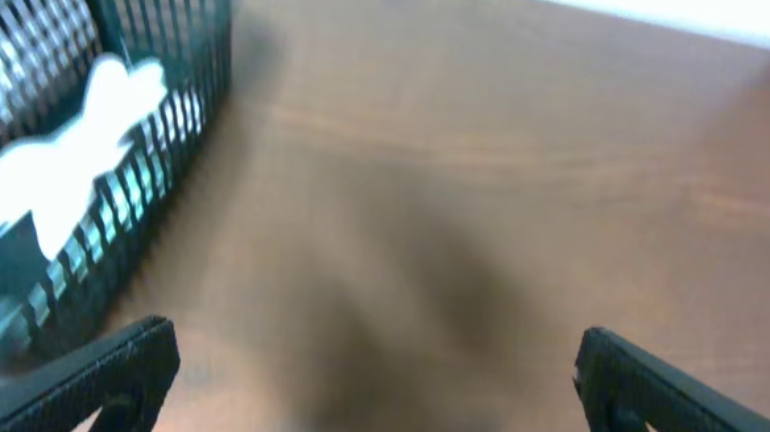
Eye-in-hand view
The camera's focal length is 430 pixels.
- With respect to the gripper, is the black container near [48, 15] located on the left or on the right?
a: right
b: left
- b
- wrist camera: gripper needs up or down to point at the black container near [48, 15]?
a: up
b: down
- a
- The black container near [48, 15]: how far in front of the fingers, along the direction the hand points?
a: 24.0 cm
b: 11.6 cm
c: 49.5 cm
d: 5.6 cm
- a
